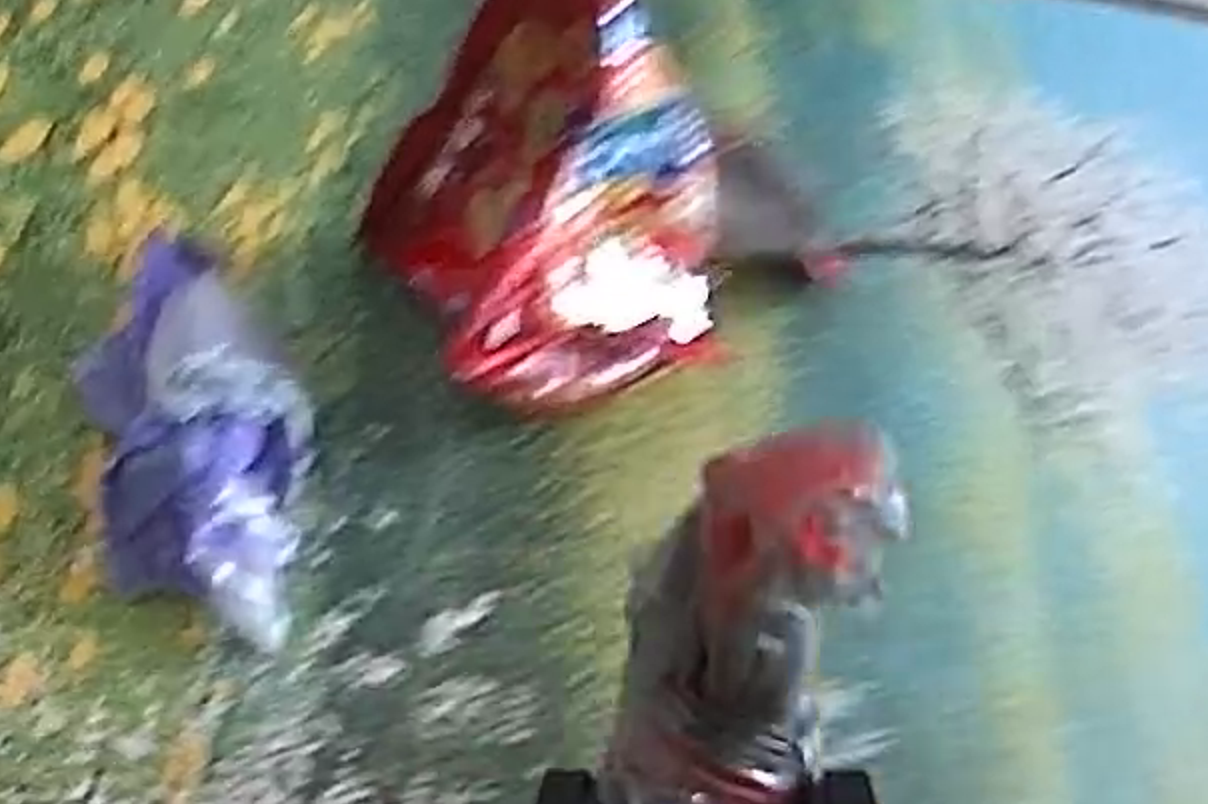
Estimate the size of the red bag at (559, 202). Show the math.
Physical size ≈ 7.1 cm
Edge pixels: (451, 63), (683, 361)
Size in pixels = √((683 − 451)² + (361 − 63)²) = 378 px
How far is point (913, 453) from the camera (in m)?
0.23
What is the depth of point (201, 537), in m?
0.18
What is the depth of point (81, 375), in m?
0.21
